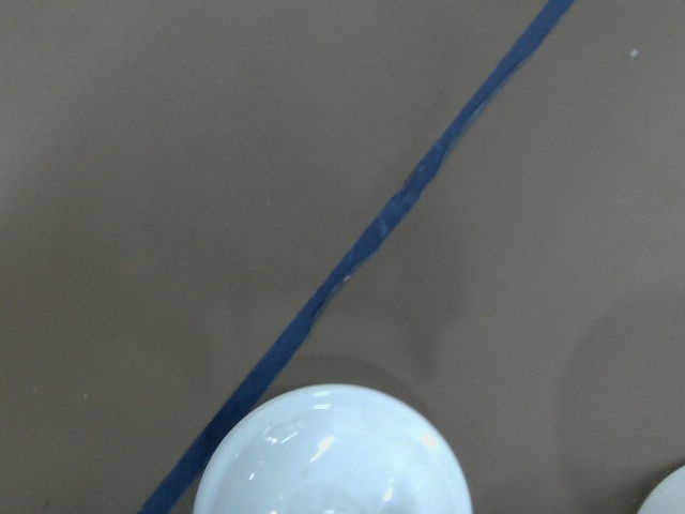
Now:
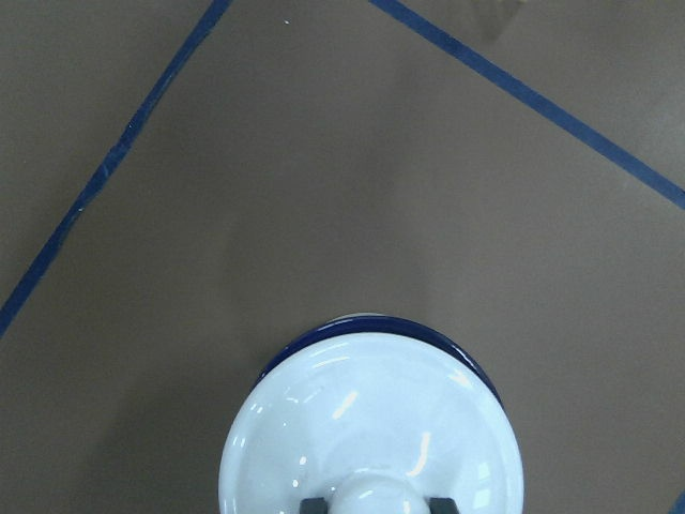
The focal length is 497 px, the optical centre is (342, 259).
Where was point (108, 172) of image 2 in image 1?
[387, 229]
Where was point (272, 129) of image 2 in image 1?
[611, 188]
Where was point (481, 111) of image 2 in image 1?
out of view
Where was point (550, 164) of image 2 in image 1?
out of view
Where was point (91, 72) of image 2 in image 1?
[369, 89]
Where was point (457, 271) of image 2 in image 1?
out of view
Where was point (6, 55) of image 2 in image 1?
[250, 54]
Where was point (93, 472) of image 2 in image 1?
out of view
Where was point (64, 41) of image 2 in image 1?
[333, 44]
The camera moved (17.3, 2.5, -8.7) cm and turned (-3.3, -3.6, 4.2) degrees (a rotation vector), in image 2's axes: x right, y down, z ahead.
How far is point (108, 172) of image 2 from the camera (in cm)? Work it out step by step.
In image 1: (387, 229)
Lens distortion: small
With the camera's turn undone = (387, 229) rotated by (3.3, 3.6, -4.2) degrees = (416, 195)
Disparity in x = 416 - 108 = 308 px
Pixels from centre = 416 - 342 = 74 px
Depth = (focal length · move right - pixels from centre · move ahead) / disparity = (497 · 17.3 - 74 · (-8.7)) / 308 = (8598.1 - (-643.8)) / 308 = 9241.9 / 308 = 30.0 cm
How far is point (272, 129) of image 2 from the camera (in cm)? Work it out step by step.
In image 1: (611, 188)
Lens distortion: small
With the camera's turn undone = (611, 188) rotated by (3.3, 3.6, -4.2) degrees = (649, 134)
Disparity in x = 649 - 272 = 377 px
Pixels from centre = 649 - 342 = 307 px
Depth = (focal length · move right - pixels from centre · move ahead) / disparity = (497 · 17.3 - 307 · (-8.7)) / 377 = (8598.1 - (-2670.9)) / 377 = 11269 / 377 = 29.9 cm
